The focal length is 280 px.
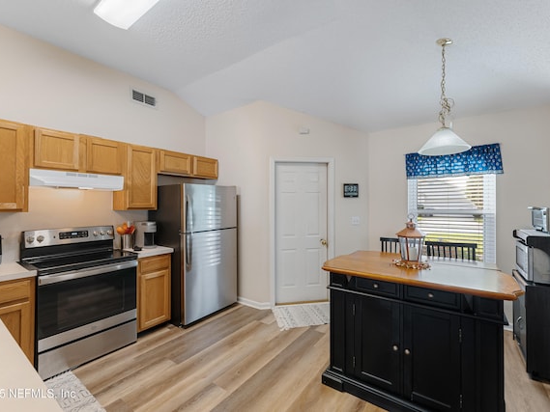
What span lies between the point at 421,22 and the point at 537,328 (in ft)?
8.53

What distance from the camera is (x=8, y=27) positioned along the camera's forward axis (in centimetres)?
253

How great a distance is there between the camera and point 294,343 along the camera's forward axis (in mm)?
2864

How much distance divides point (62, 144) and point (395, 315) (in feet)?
10.4

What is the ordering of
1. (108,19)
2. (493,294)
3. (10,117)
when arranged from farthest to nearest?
(10,117) > (108,19) > (493,294)

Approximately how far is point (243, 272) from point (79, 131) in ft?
8.42

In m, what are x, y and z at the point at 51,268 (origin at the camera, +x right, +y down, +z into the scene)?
(-1.83, 0.52, 2.30)

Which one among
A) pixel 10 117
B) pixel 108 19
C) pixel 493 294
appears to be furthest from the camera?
pixel 10 117

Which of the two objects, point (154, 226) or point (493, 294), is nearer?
point (493, 294)

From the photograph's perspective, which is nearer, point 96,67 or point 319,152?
point 96,67

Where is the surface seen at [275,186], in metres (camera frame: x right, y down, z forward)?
(0.02, -0.27, 3.88)

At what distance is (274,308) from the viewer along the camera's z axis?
147 inches

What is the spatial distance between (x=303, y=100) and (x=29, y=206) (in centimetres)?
313

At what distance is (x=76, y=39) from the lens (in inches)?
105

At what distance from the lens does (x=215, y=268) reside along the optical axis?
11.6 ft

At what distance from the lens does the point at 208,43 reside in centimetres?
265

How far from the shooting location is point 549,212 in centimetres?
225

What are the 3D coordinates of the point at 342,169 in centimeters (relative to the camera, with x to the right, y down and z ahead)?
(99, -53, 403)

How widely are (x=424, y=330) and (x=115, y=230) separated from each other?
10.6 ft

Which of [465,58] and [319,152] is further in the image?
[319,152]

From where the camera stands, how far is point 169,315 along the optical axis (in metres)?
3.26

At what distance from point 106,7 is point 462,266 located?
3307mm

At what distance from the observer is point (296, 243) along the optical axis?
12.9 feet
